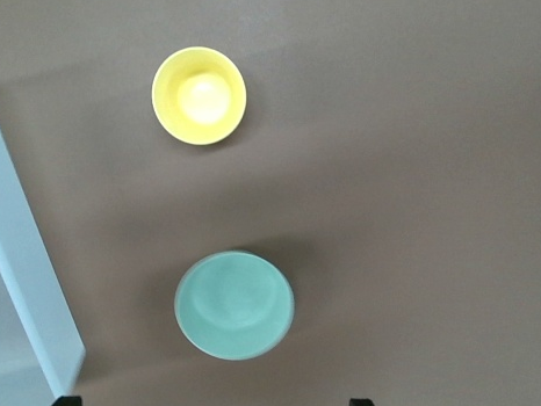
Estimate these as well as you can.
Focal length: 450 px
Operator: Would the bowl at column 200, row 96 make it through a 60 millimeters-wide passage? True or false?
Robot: false
